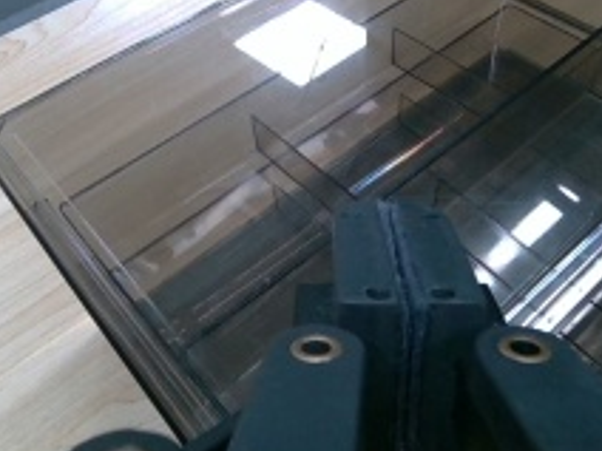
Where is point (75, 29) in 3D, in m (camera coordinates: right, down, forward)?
(-0.128, -0.111, 0.352)

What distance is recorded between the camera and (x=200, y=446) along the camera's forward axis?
0.067 meters

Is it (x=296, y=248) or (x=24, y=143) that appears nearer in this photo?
(x=24, y=143)

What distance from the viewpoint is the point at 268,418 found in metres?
0.061

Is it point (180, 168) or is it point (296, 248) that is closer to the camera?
point (180, 168)

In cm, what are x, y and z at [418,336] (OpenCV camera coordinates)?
(1.5, 1.4, 8.0)

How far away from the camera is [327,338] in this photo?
0.075 m

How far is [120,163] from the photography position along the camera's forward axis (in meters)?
0.191

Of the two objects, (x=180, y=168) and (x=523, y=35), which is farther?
(x=523, y=35)

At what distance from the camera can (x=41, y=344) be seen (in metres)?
0.232

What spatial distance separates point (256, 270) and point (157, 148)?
0.061m

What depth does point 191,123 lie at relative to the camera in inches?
7.91

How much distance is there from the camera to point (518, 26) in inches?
11.18

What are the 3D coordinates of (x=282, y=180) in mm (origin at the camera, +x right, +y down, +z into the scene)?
(-7, -18, 247)

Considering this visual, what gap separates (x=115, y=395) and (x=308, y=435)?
176 mm

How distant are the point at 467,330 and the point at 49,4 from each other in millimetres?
1518

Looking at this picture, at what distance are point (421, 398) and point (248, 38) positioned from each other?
144 mm

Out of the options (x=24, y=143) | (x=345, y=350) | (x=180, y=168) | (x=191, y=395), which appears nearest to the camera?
(x=345, y=350)

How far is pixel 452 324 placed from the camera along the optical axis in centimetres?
8.0

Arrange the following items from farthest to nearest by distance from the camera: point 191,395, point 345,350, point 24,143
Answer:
point 24,143
point 191,395
point 345,350

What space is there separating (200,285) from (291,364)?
16.5 centimetres

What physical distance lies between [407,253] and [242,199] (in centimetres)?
15.1

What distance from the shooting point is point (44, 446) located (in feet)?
0.686
